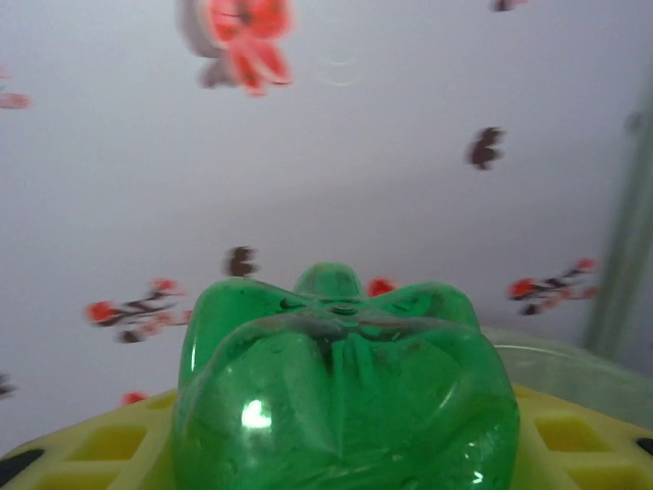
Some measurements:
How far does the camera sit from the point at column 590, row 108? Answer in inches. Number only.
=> 14.6
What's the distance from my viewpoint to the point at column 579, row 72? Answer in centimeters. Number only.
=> 35.5
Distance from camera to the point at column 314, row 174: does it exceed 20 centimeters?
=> Yes
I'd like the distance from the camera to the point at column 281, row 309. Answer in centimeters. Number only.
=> 7.9
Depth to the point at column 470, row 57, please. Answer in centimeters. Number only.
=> 34.0
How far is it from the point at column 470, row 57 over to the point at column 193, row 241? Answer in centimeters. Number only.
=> 30.9
